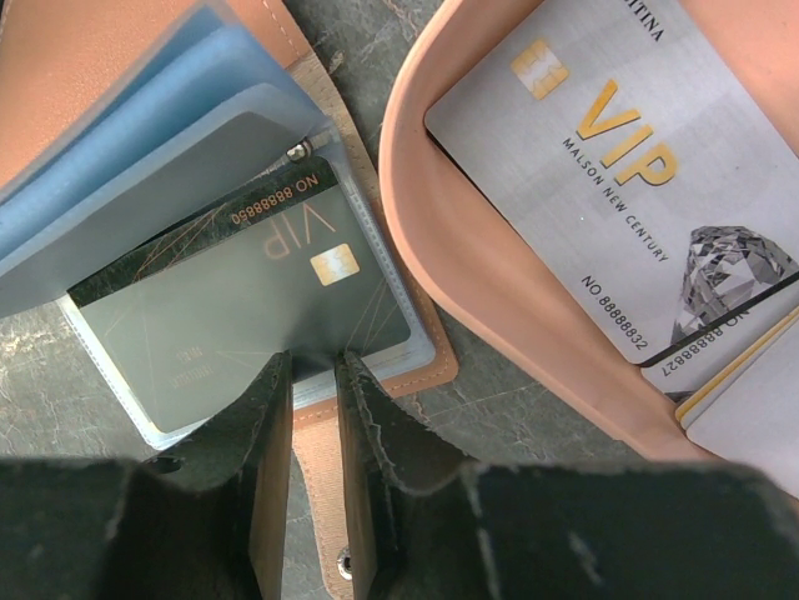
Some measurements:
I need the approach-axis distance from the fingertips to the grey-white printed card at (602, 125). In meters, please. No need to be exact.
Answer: 0.03 meters
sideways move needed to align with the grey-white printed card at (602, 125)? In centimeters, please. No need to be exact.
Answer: Right by 7 centimeters
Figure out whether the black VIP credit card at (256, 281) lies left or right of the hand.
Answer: Left
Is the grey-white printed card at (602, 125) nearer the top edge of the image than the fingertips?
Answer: Yes
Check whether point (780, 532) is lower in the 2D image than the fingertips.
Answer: Yes
